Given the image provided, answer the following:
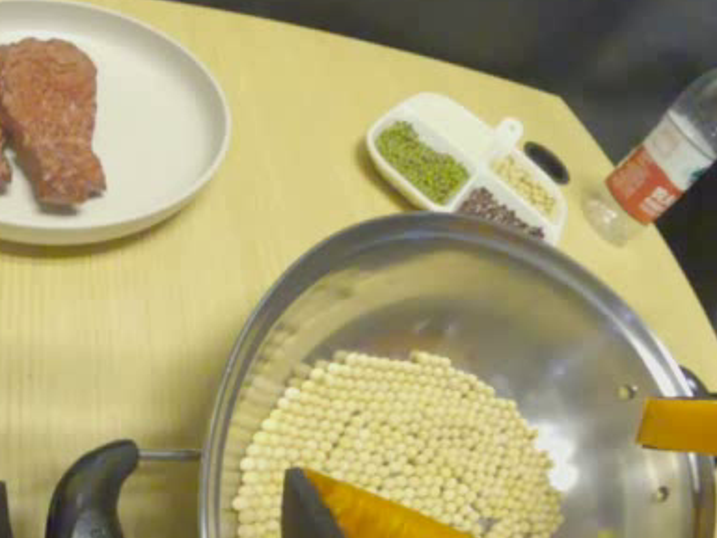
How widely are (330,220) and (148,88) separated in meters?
0.155

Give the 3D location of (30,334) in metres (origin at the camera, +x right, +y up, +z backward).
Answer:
(-0.138, -0.035, -0.227)

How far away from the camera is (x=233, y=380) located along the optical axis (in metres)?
0.180

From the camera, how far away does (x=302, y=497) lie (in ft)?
0.479

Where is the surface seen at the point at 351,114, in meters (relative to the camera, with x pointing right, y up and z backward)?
(-0.002, 0.142, -0.476)

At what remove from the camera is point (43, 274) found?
24.8cm

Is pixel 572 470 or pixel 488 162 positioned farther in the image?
pixel 488 162

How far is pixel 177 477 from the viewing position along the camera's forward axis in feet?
0.739

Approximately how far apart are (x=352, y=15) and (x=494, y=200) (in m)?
0.296

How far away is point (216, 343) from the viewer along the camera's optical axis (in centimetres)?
27.8

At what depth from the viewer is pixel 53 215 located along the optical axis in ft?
0.867

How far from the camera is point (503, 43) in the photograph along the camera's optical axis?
28.14 inches

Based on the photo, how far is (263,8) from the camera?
54.6 centimetres

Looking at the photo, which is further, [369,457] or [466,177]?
[466,177]

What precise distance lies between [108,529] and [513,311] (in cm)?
25.1

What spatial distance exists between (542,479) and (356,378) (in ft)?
0.452

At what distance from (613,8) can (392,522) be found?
33.19 inches

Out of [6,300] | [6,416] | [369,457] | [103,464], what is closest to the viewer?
[103,464]

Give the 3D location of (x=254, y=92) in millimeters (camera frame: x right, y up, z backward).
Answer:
(-75, 154, -433)

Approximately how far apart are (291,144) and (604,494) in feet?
1.104

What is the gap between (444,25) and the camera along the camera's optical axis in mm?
654

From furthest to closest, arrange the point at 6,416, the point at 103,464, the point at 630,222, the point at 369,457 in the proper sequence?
the point at 630,222
the point at 369,457
the point at 6,416
the point at 103,464

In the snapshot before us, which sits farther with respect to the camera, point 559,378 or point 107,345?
point 559,378
